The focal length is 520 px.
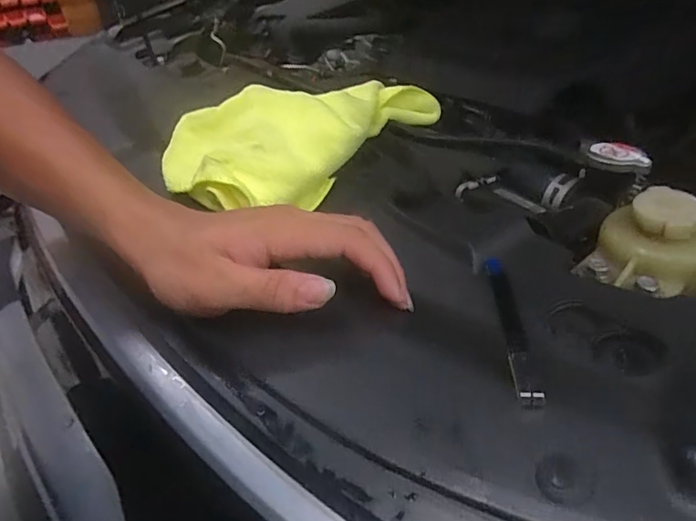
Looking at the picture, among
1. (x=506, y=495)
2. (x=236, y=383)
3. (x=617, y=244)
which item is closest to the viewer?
(x=506, y=495)

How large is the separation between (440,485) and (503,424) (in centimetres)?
3.7

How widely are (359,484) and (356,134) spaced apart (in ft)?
1.006

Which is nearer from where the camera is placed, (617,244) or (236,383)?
(236,383)

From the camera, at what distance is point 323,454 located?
0.228m

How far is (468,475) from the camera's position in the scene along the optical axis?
20.0 centimetres

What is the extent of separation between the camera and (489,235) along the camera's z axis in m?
0.362

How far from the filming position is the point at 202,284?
0.906 ft

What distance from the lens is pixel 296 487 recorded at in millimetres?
222

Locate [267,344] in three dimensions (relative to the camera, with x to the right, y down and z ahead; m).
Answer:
(-0.043, 0.045, 0.280)

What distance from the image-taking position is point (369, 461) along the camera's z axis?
218mm

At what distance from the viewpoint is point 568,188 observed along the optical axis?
42.3 cm

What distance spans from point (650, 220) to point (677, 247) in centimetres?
2.2

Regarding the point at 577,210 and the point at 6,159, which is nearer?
the point at 6,159

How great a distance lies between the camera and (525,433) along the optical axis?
0.680 feet

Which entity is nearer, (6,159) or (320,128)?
(6,159)

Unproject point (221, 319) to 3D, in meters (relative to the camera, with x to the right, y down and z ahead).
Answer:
(-0.071, 0.033, 0.296)

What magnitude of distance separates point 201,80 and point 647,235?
67.3 centimetres

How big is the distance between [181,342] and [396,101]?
345 mm

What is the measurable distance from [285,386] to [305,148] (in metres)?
0.234

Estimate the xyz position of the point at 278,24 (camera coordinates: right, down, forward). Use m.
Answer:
(-0.134, -0.462, 1.020)

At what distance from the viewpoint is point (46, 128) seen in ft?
1.156

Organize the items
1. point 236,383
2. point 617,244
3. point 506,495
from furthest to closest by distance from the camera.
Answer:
point 617,244, point 236,383, point 506,495
